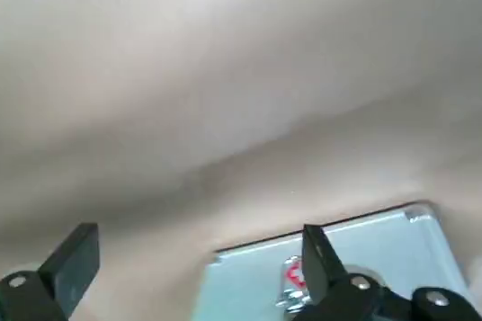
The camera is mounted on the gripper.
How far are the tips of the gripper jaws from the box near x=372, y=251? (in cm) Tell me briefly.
21.5 cm.
